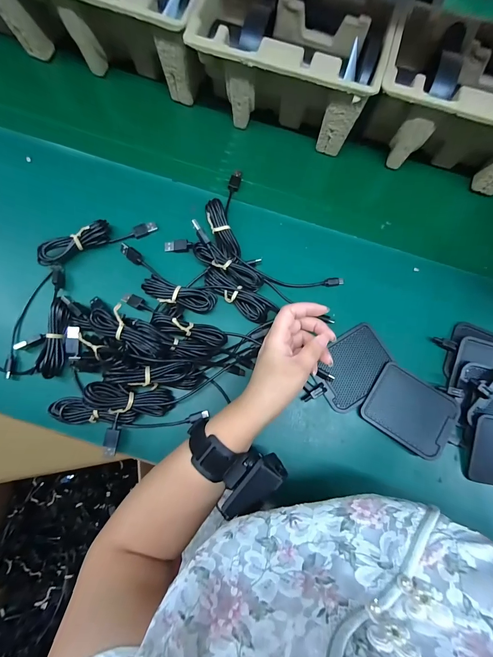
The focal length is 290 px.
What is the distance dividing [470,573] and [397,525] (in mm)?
46

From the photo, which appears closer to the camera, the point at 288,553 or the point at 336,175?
the point at 288,553

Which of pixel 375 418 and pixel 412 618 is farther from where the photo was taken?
pixel 375 418

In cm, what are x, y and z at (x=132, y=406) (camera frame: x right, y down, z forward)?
(-12.4, 8.5, 32.0)

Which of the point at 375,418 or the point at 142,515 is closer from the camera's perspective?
the point at 142,515

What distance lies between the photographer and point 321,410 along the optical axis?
1.150 ft

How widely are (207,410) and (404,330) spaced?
0.269 metres

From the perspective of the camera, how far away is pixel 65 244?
1.172 feet

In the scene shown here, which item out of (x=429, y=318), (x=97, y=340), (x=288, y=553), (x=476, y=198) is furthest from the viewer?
(x=476, y=198)

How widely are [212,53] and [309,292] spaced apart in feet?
0.967

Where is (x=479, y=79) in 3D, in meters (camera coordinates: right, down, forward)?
(0.290, -0.311, 0.365)

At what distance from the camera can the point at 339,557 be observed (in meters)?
0.204

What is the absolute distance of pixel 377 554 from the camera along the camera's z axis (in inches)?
8.02

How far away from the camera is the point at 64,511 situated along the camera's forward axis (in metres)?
0.742

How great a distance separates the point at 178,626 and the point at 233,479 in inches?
4.78

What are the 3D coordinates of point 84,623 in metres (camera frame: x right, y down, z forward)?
(-0.130, 0.237, 0.235)

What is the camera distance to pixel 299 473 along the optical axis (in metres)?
0.351

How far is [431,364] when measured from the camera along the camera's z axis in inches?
14.60

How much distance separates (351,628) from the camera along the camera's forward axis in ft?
0.525

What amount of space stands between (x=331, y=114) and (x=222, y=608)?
497mm

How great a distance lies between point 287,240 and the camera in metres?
0.394

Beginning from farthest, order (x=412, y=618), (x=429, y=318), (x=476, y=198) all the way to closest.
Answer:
(x=476, y=198)
(x=429, y=318)
(x=412, y=618)

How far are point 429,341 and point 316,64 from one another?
0.349 meters
